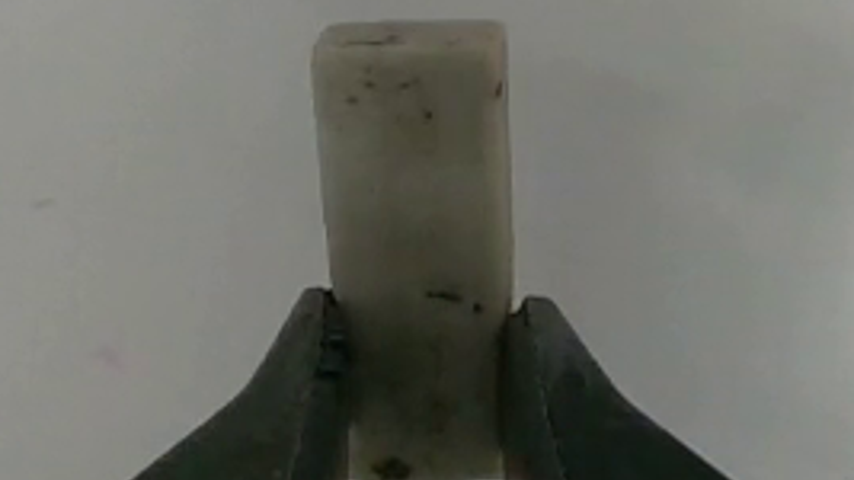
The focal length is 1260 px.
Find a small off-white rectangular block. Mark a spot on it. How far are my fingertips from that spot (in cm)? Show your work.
Where the fingertips would meet: pixel (430, 328), depth ≈ 14.9 cm
Small off-white rectangular block: pixel (414, 107), depth ≈ 13.0 cm
Forward = object depth - fingertip depth = 13.0 - 14.9 = -1.9 cm
Right of the fingertips ≈ -0.1 cm
Down from the fingertips ≈ -2.6 cm
Total distance = √(forward² + right² + down²) = √((-1.9)² + (-0.1)² + (-2.6)²) = 3.2 cm
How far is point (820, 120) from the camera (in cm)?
28.3
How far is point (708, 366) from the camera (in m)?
0.289
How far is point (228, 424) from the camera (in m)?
0.103
